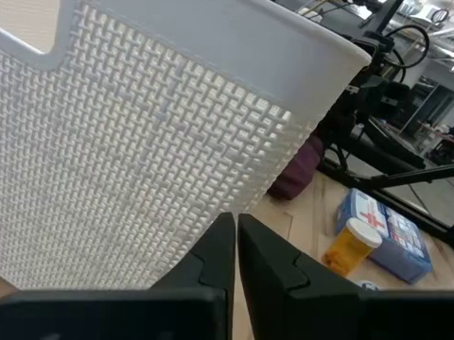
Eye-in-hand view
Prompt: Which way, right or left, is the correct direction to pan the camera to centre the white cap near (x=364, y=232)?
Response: right

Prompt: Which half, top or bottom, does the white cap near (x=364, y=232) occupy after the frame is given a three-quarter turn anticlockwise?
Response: bottom

